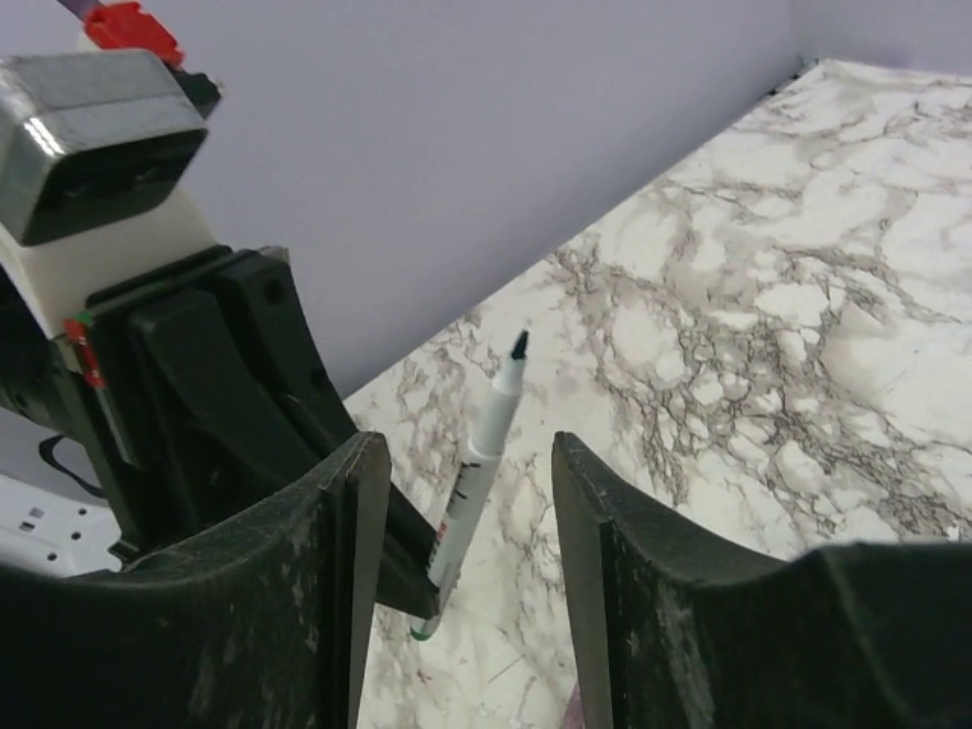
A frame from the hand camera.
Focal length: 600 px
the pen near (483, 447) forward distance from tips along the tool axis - 0.6 centimeters
